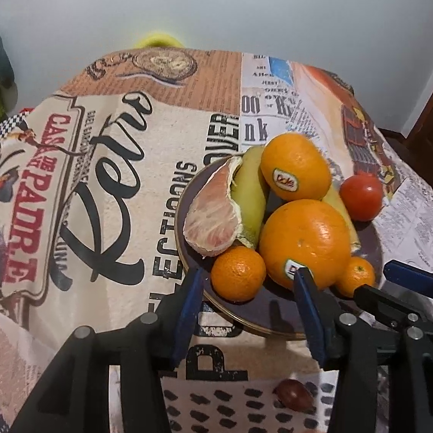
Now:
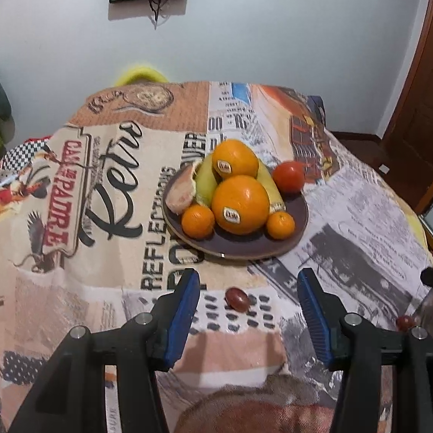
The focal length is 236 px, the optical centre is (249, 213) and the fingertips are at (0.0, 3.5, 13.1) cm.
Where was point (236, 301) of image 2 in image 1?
[290, 397]
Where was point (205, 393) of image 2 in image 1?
out of view
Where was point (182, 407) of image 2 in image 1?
out of view
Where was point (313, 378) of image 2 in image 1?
out of view
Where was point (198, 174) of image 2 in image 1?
[237, 183]
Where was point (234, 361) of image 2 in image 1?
out of view
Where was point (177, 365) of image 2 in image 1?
out of view
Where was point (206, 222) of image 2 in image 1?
[255, 281]
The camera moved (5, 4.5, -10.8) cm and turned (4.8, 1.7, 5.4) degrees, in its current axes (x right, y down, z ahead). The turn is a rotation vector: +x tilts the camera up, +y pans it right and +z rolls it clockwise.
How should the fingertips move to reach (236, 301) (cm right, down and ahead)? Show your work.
Same point in image 1: (290, 397)
Lens distortion: too large to triangulate
Depth by eye: about 21.2 cm
Right of the camera: about -1.2 cm
Down from the camera: about 8.3 cm
From the fingertips = (right, down, depth) - fingertips = (-1.2, 8.3, 21.2) - (0.0, 3.5, 13.1) = (-1.2, 4.8, 8.1) cm
Between the fingers? no
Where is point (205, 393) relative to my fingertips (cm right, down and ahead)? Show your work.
Same point in image 1: out of view, so can't triangulate
Depth by eye: about 14.7 cm
Right of the camera: about -3.6 cm
Down from the camera: about 14.6 cm
From the fingertips = (right, down, depth) - fingertips = (-3.6, 14.6, 14.7) - (0.0, 3.5, 13.1) = (-3.6, 11.1, 1.6) cm
Between the fingers? no
